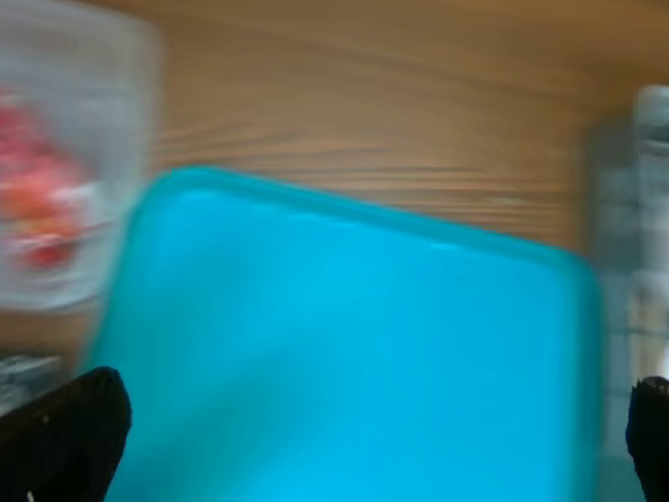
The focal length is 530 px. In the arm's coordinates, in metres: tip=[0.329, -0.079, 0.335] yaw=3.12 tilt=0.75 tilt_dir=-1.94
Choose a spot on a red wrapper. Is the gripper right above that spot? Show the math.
Red wrapper: pixel (15, 196)
Spot straight below the gripper: (244, 350)
Gap right in the image ≈ -0.166 m
Gap up in the image ≈ 0.103 m
Image right, in the arm's axes = (cos(yaw), sin(yaw)) = (cos(3.12), sin(3.12)) = (-1.000, 0.022)
Image up, in the arm's axes = (-sin(yaw), cos(yaw)) = (-0.022, -1.000)
Move = gap right × image right + gap up × image up = -0.166 × (-1.000, 0.022) + 0.103 × (-0.022, -1.000) = (0.164, -0.107) m
Goal = tip + move = (0.329, -0.079) + (0.164, -0.107) = (0.493, -0.186) m
Distance to move = √(0.164² + (-0.107)²) = 0.196 m
Lined up (within 0.02 m)? 0.196 ≥ 0.02, so no
